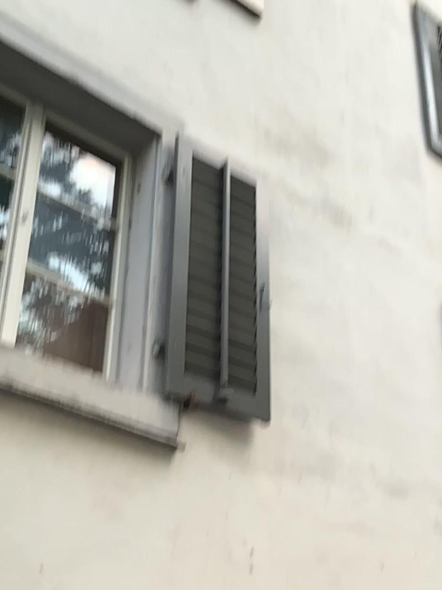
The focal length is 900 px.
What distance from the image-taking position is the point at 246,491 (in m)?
3.82

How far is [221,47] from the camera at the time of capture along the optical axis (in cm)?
505

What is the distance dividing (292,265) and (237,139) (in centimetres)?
72

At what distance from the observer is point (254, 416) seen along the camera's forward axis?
3989 mm

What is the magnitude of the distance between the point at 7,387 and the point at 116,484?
55 centimetres

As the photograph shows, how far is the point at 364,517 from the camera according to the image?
424cm

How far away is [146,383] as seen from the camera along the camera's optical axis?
12.2 feet

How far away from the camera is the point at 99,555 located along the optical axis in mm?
3202

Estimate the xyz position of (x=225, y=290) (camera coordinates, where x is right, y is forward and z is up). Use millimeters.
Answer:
(21, 4171, 18)

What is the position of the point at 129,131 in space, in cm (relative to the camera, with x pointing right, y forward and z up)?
(-43, 438, 77)

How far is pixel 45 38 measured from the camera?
4.11m

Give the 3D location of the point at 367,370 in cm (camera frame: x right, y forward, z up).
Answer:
(79, 477, -40)

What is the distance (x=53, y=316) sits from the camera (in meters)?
3.89

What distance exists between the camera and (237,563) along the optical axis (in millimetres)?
3625
